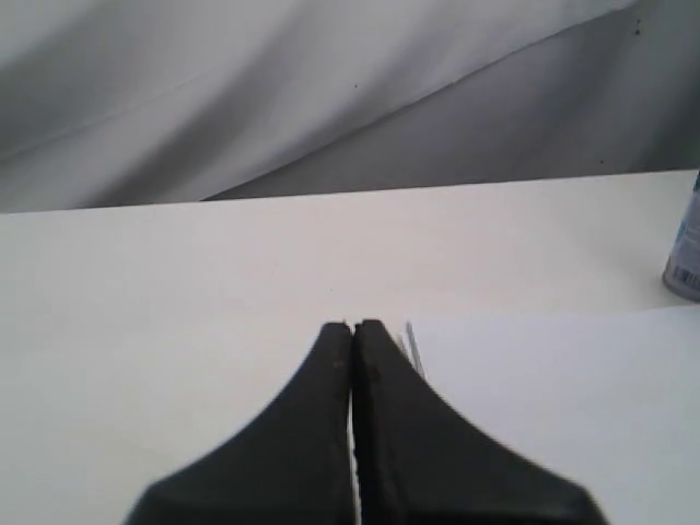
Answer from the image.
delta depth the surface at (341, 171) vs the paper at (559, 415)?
about 57.4 centimeters
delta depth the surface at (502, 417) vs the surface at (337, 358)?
about 28.6 centimeters
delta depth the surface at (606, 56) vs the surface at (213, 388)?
about 54.4 centimeters
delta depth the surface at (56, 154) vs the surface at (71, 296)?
about 28.6 centimeters
